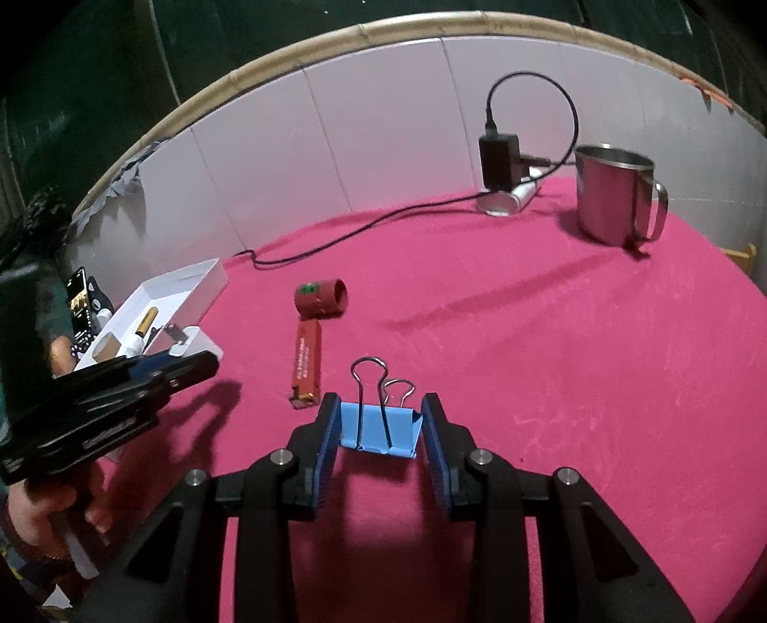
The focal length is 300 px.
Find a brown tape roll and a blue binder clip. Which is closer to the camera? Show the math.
Brown tape roll: at (318, 299), depth ≈ 24.4 cm
Blue binder clip: at (379, 429), depth ≈ 11.0 cm
Compare the depths: 11.0 < 24.4
Closer to the camera: blue binder clip
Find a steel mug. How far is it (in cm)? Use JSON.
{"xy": [616, 182], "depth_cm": 17.8}
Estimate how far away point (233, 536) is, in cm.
12.6
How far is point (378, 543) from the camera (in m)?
0.114
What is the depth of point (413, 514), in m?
0.122
